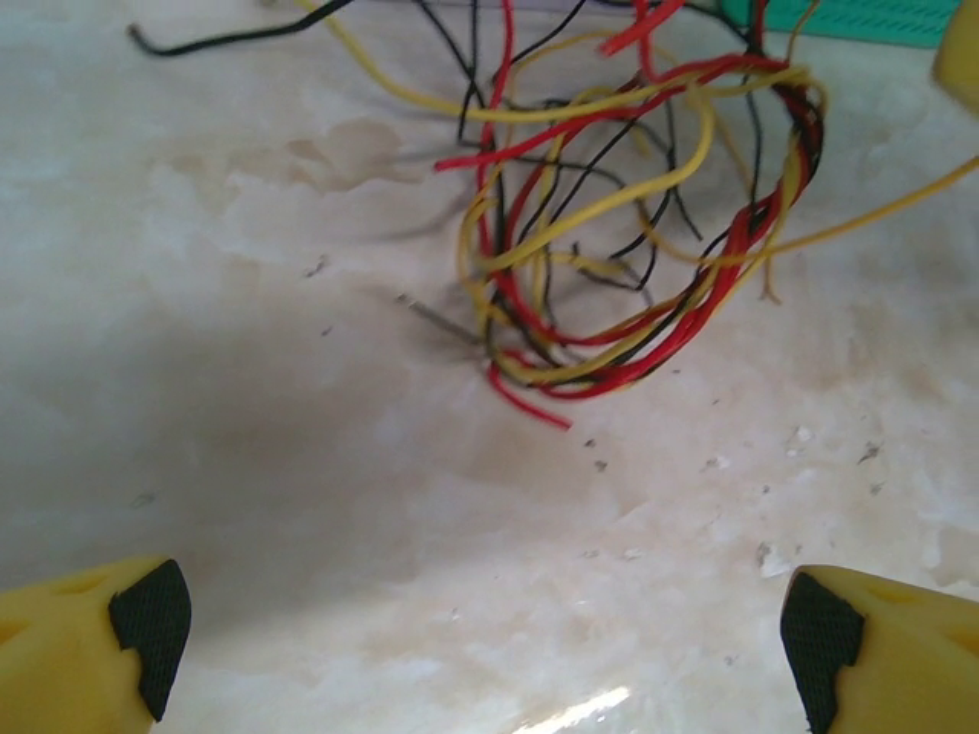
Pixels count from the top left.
wrist-cam end effector alignment to the teal basket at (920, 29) - 25 centimetres right and 10 centimetres up
measured depth of the teal basket - 34 centimetres
